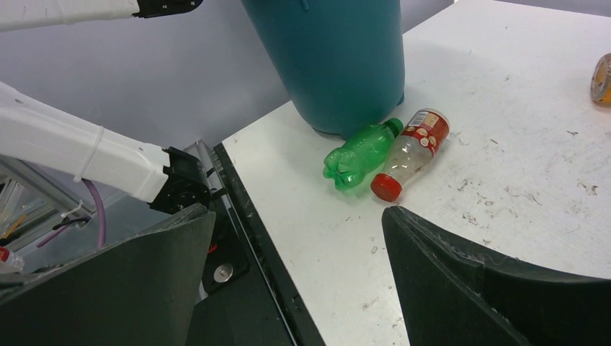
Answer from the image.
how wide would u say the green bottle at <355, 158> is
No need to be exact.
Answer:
6 cm
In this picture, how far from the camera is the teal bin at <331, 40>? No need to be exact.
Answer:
40 cm
